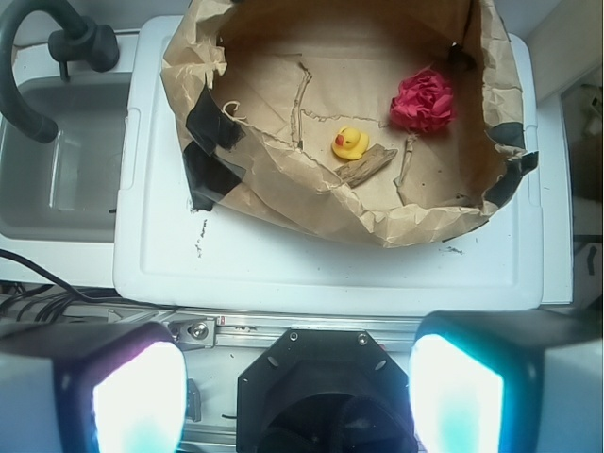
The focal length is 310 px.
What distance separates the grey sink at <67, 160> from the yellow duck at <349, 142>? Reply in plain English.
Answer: Roughly 28.9 cm in a straight line.
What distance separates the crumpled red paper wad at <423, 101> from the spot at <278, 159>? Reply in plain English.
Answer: Roughly 15.7 cm in a straight line.
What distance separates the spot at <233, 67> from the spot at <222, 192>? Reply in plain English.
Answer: Roughly 13.9 cm in a straight line.
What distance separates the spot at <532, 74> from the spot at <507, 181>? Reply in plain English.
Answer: Roughly 20.0 cm in a straight line.
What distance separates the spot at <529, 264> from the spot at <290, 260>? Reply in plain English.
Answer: Roughly 23.2 cm in a straight line.
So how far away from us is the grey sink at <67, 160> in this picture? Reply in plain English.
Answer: About 31.3 cm from the camera.
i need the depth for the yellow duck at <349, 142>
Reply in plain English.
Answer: Around 27.8 cm.
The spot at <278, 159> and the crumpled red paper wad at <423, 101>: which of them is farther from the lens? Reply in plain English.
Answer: My answer is the crumpled red paper wad at <423, 101>.
